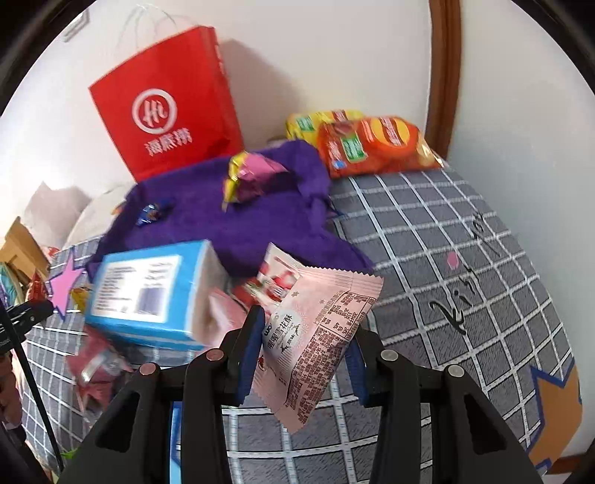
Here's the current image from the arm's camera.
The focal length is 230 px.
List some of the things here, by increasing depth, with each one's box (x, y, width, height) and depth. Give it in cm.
1. blue and white box: [86, 240, 142, 110], 15.6 cm
2. red and white snack packet: [233, 243, 73, 75], 20.6 cm
3. dark red snack packet: [231, 277, 26, 34], 20.7 cm
4. yellow snack bag: [222, 151, 27, 60], 26.7 cm
5. purple cloth: [87, 141, 285, 138], 27.3 cm
6. orange snack bag: [317, 116, 125, 62], 29.7 cm
7. blue wrapped candy: [136, 198, 38, 28], 30.1 cm
8. yellow snack bag: [286, 110, 78, 36], 35.3 cm

